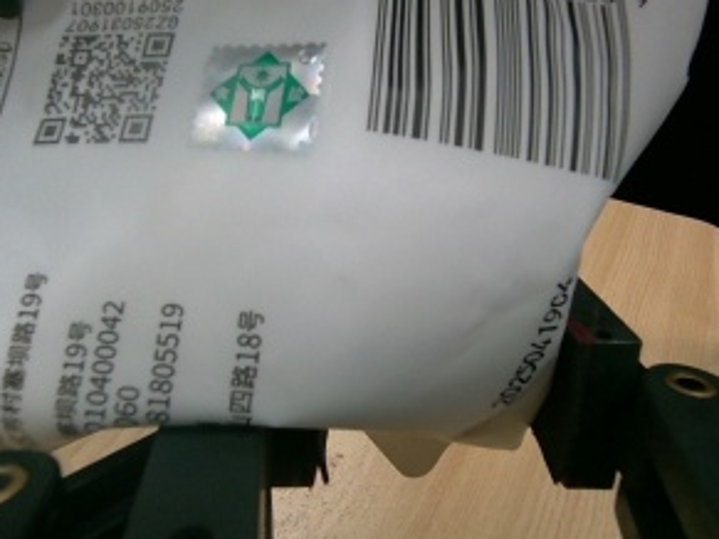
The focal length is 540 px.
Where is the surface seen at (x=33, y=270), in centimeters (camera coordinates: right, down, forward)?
(-3.8, 0.0, 6.3)

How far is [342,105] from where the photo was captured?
6.3cm

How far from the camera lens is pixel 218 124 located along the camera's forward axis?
64 mm

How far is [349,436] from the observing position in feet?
0.701

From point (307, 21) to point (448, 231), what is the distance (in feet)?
0.102

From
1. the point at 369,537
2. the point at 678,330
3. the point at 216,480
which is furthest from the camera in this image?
the point at 678,330

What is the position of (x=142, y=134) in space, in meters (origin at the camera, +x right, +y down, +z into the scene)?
(-0.026, -0.016, 0.065)

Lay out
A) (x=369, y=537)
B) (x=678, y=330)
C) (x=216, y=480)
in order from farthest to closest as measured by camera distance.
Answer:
(x=678, y=330) → (x=369, y=537) → (x=216, y=480)

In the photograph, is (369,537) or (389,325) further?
(369,537)

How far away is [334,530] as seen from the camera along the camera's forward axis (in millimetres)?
183

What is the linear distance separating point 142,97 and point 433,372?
49mm

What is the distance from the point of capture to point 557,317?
68mm

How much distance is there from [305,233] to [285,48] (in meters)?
0.023

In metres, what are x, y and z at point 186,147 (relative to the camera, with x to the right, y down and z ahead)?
(-0.020, -0.015, 0.064)

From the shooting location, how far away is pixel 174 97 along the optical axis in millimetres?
66

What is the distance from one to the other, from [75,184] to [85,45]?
2.0 centimetres

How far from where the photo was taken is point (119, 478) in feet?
0.213

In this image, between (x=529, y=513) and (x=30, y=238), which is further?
(x=529, y=513)

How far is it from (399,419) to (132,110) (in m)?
0.051

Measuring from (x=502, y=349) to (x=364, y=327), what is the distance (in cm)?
1.9

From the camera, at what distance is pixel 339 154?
6.2 centimetres

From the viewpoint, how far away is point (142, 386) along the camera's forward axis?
62mm
